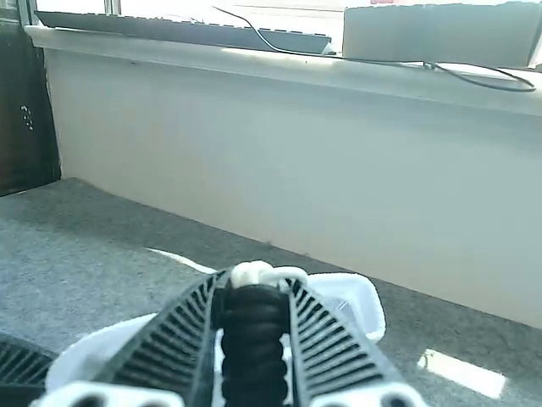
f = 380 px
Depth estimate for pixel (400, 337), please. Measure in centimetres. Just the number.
43.8
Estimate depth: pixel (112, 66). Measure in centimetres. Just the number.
58.8
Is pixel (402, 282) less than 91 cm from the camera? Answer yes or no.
Yes
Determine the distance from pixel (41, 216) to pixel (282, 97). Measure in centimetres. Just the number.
47.5
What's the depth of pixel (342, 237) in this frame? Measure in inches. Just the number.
20.9
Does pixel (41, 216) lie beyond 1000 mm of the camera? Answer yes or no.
No
